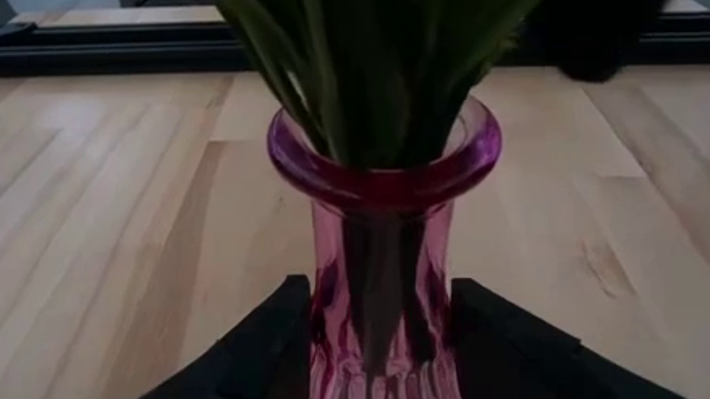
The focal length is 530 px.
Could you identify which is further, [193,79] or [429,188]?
[193,79]

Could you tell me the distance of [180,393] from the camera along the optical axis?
0.060m

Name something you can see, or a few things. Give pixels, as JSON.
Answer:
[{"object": "ribbed pink glass vase", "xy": [384, 307]}]

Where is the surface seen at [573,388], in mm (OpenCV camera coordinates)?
(26, 23, 63)

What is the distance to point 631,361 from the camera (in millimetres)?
213

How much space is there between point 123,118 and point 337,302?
1.149 ft

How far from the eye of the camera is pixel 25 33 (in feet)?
1.586

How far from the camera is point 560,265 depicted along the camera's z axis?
257mm

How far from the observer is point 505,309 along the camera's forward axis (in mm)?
90

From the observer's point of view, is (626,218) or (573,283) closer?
(573,283)

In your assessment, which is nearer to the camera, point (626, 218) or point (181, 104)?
point (626, 218)

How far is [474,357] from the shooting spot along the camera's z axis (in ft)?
0.292

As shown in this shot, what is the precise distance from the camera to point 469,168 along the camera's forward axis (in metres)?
0.077

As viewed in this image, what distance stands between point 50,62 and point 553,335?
498mm

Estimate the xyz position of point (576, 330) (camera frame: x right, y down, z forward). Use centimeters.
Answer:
(9.6, 5.7, 22.6)

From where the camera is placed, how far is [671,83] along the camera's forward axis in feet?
1.362

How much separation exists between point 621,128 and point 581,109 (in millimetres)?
33
